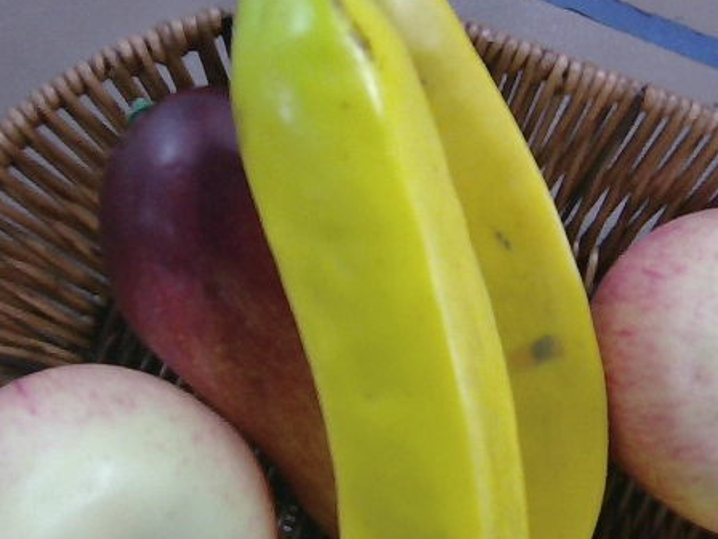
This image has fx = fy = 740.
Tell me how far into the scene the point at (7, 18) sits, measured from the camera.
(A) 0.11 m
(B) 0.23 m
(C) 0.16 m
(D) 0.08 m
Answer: (B)
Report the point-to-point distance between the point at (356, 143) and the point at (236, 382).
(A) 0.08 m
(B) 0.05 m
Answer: (A)
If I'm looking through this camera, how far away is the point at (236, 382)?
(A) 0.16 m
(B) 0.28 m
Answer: (A)
